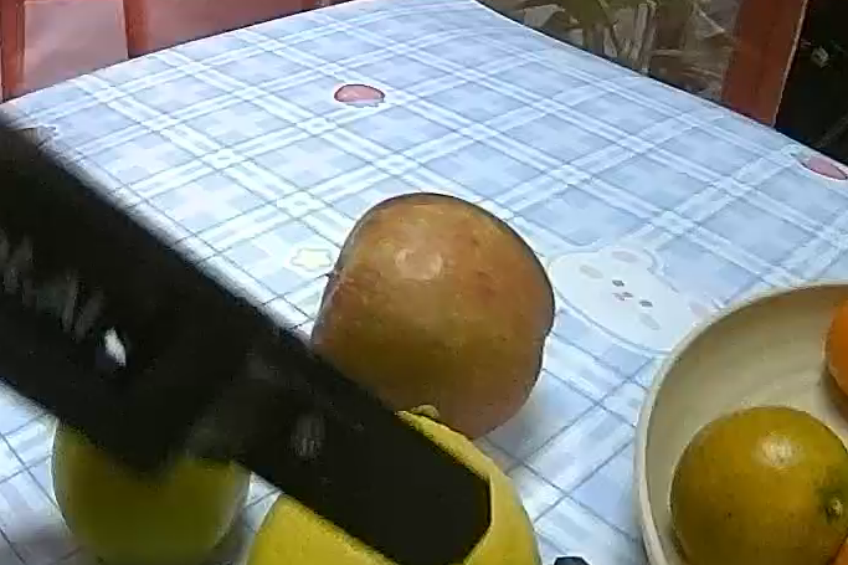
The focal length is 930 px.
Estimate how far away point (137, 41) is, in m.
0.848
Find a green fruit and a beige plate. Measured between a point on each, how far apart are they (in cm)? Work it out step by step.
Green fruit: pixel (134, 520), depth: about 18.8 cm
Beige plate: pixel (755, 353), depth: about 24.6 cm
Gap across the image: about 16.0 cm
Depth gap = 24.6 - 18.8 = 5.8 cm
Straight-line distance = sqrt(gap across the image^2 + depth gap^2) = sqrt(16.0^2 + 5.8^2) = 17.0 cm
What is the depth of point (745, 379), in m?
0.244
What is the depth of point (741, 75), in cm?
104.2
